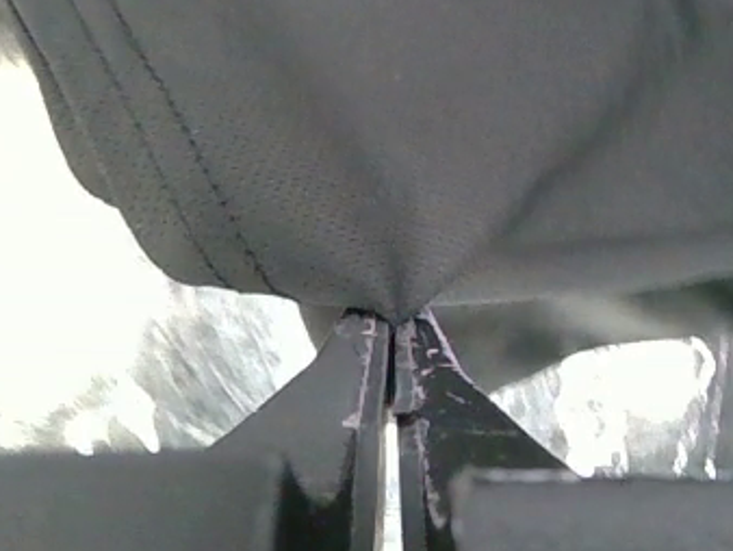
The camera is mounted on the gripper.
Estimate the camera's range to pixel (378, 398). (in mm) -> 103 mm
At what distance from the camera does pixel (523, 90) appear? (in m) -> 0.250 m
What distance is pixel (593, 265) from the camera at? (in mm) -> 264 mm
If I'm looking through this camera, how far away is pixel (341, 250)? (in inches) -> 7.7 in
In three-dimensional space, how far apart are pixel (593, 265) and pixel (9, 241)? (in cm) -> 18.0 cm
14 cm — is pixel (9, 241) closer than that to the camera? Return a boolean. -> False
